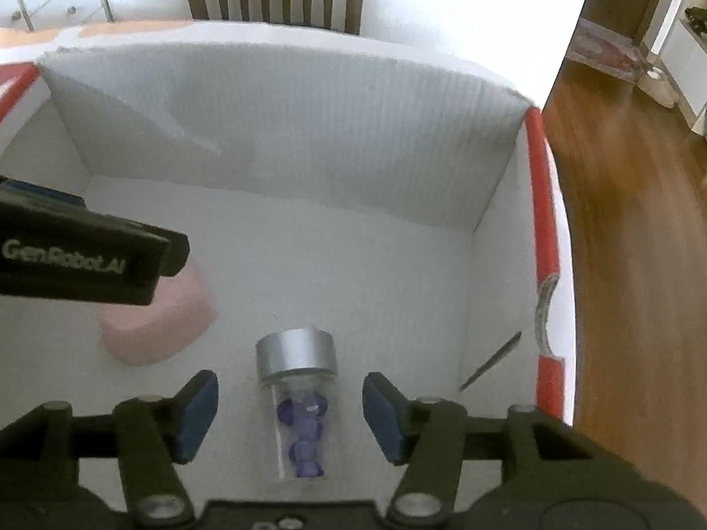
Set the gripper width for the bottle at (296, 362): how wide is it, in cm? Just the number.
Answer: 3.5
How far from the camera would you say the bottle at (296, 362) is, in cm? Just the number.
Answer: 19.1
